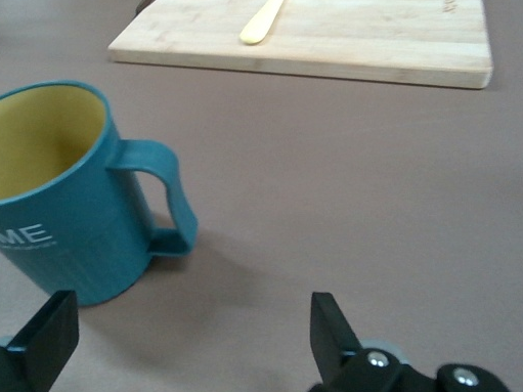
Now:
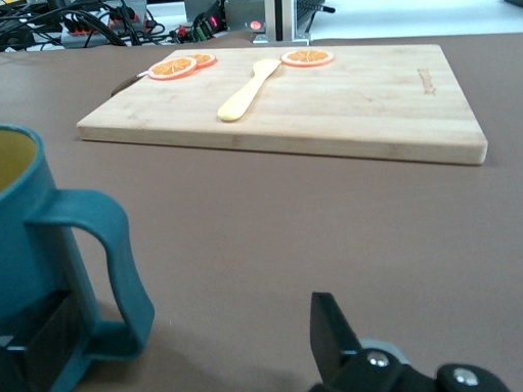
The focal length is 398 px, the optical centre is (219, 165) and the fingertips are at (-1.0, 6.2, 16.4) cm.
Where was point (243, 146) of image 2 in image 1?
[264, 69]
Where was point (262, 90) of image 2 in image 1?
[284, 7]
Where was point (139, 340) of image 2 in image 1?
[188, 243]
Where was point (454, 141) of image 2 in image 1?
[461, 67]
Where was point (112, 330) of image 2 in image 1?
[166, 234]
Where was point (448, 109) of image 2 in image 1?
[463, 30]
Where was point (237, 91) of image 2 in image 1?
[259, 9]
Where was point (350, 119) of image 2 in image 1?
[366, 42]
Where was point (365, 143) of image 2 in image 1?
[378, 68]
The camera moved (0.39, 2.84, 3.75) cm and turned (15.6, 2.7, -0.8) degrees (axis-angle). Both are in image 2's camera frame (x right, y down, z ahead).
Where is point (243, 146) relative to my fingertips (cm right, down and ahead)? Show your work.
In image 1: (264, 69)
Lens distortion: small
Corrected for the turn = (264, 69) rotated by (-15.6, -2.7, 0.8) degrees = (245, 180)
Parallax in y = 180 - 146 = 34 px
Pixels from centre = 180 - 165 = 15 px
Depth = (focal length * move down - pixels from centre * move ahead) / parallax = (398 * 2.84 - 15 * 3.75) / 34 = (1130.32 - 56.25) / 34 = 1074.07 / 34 = 31.6 cm
Right of the camera = (x - centre x) * depth / focal length = (243 - 219) * 31.6 / 398 = 1.9 cm
Down from the camera = (y - centre y) * depth / focal length = (146 - 165) * 31.6 / 398 = -1.5 cm
Offset = (right, down, depth) - fingertips = (1.9, -1.5, 31.6) - (-1.0, 6.2, 16.4) = (2.9, -7.7, 15.2) cm
Between the fingers? no
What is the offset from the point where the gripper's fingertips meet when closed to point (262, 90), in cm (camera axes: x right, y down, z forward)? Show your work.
In image 1: (284, 7)
Lens distortion: small
Corrected for the turn = (284, 7) rotated by (-15.6, -2.7, 0.8) degrees = (263, 124)
Parallax in y = 124 - 90 = 34 px
Pixels from centre = 124 - 165 = -41 px
Depth = (focal length * move down - pixels from centre * move ahead) / parallax = (398 * 2.84 - (-41) * 3.75) / 34 = (1130.32 - (-153.75)) / 34 = 1284.07 / 34 = 37.8 cm
Right of the camera = (x - centre x) * depth / focal length = (262 - 219) * 37.8 / 398 = 4.1 cm
Down from the camera = (y - centre y) * depth / focal length = (90 - 165) * 37.8 / 398 = -7.1 cm
Offset = (right, down, depth) - fingertips = (4.1, -7.1, 37.8) - (-1.0, 6.2, 16.4) = (5.1, -13.3, 21.4) cm
Between the fingers? no
